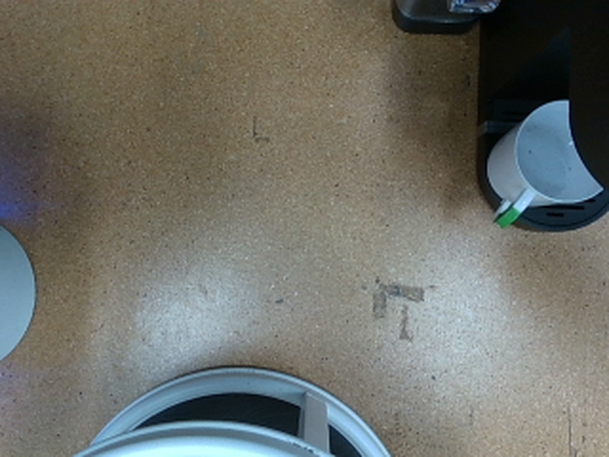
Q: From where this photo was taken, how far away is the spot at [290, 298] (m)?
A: roughly 0.515 m
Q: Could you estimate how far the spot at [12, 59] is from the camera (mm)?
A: roughly 527 mm
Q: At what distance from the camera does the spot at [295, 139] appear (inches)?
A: roughly 20.5 in
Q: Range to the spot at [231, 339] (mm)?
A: roughly 514 mm
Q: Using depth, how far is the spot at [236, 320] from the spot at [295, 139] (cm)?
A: roughly 16.9 cm
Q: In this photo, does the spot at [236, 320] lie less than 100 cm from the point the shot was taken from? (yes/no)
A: yes
